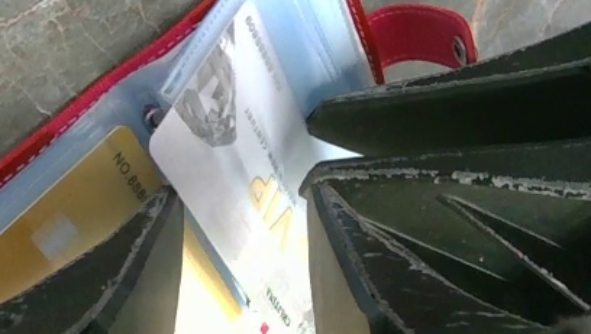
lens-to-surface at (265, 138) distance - 6.8 inches.
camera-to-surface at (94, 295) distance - 3.3 inches.
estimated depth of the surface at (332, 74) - 7.4 inches.
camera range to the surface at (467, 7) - 10.2 inches.
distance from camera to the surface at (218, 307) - 7.0 inches.
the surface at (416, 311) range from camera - 3.2 inches.
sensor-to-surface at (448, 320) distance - 3.0 inches.
